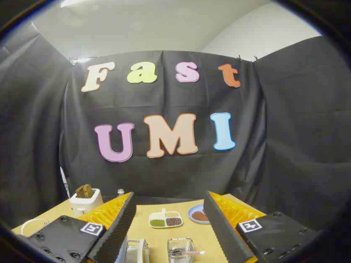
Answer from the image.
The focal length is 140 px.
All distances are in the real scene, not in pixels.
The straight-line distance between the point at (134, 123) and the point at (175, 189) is 580 millimetres.
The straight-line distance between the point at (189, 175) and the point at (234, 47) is 1865 millimetres.
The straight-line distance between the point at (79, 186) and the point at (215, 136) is 1104 millimetres.
